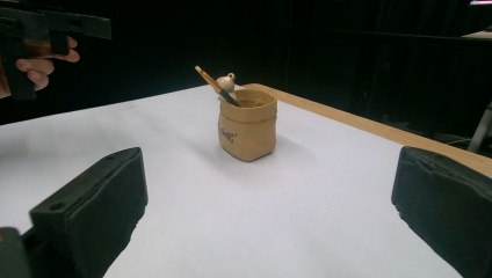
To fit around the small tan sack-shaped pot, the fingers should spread seventy-six millimetres.
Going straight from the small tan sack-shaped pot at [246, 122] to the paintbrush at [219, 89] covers fifty-four millimetres.
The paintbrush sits three hundred eighteen millimetres from the camera.
